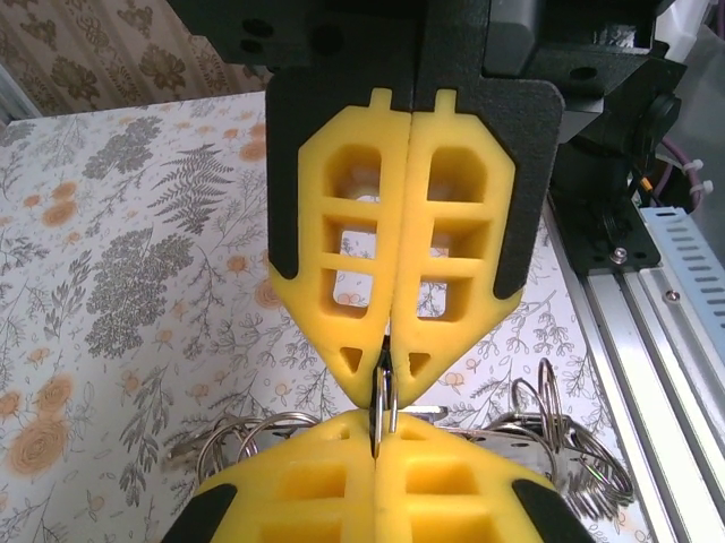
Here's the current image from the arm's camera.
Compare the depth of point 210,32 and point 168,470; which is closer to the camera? point 210,32
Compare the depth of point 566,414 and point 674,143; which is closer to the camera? point 566,414
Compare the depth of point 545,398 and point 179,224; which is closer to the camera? point 545,398
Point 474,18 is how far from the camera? around 74 mm
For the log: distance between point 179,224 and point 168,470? around 257 mm
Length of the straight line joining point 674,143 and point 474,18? around 508 mm
